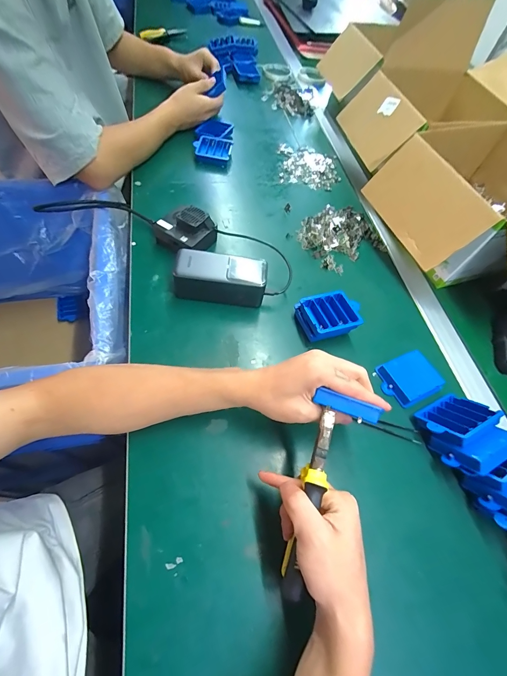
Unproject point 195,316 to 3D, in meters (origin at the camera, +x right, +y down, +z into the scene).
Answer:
(-0.085, -0.027, 0.433)

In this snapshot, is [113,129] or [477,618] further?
[113,129]

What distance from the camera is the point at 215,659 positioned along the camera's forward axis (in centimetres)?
24.4

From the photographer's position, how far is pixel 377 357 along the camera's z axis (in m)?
0.443

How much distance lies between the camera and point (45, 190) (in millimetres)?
542

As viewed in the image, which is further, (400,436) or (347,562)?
(400,436)

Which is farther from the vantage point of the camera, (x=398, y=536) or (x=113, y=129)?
(x=113, y=129)

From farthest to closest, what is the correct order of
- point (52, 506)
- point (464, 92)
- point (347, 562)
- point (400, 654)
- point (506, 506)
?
point (464, 92), point (52, 506), point (506, 506), point (400, 654), point (347, 562)

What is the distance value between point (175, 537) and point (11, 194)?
2.025 ft

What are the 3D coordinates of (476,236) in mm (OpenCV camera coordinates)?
(295, -131, 430)

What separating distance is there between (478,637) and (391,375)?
271 millimetres

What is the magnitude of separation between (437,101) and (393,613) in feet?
2.967

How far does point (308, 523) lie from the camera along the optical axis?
238 mm

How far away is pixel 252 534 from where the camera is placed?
0.296 metres

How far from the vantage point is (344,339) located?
0.441 meters

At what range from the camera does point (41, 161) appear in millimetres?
505

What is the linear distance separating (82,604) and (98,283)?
16.82 inches

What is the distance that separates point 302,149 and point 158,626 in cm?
82.4

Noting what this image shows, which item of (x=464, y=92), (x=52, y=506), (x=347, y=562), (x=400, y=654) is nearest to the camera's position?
(x=347, y=562)

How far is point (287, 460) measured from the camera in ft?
1.159

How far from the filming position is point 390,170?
0.510m

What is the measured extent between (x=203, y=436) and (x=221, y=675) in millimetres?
207

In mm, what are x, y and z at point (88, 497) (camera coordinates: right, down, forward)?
(-266, 260, 455)
